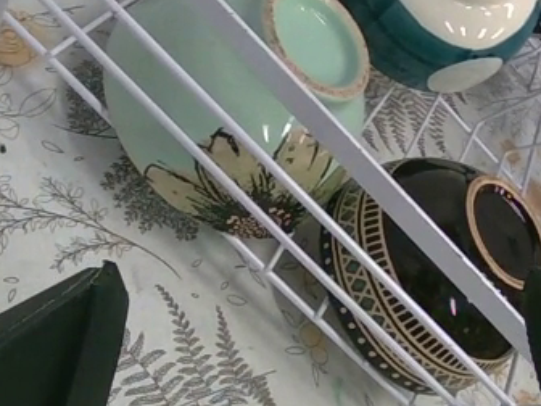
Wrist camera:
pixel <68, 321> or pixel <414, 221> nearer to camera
It looks like pixel <68, 321> is nearer.
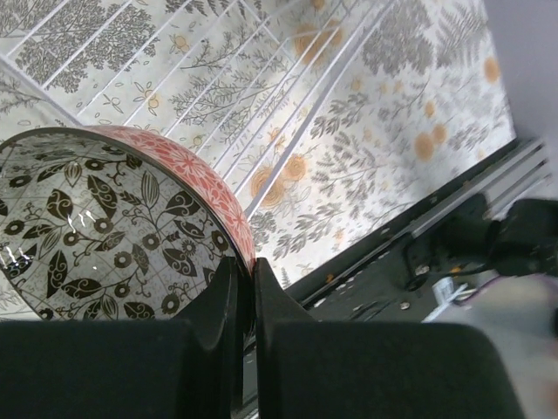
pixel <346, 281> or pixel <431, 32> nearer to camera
It looks like pixel <346, 281> is nearer.
